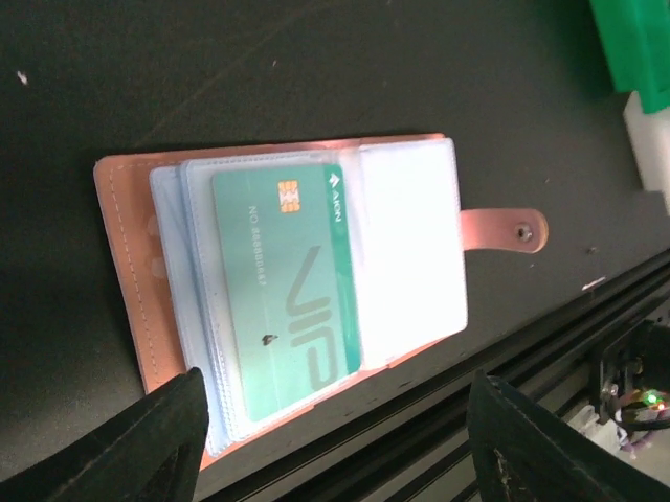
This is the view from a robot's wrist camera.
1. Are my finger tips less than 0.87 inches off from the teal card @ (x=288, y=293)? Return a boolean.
False
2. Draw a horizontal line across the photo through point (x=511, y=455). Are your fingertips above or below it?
Above.
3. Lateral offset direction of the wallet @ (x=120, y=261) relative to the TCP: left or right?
Left.
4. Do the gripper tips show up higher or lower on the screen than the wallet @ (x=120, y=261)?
Lower.
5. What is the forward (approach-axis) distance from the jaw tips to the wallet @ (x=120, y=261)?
32 millimetres.
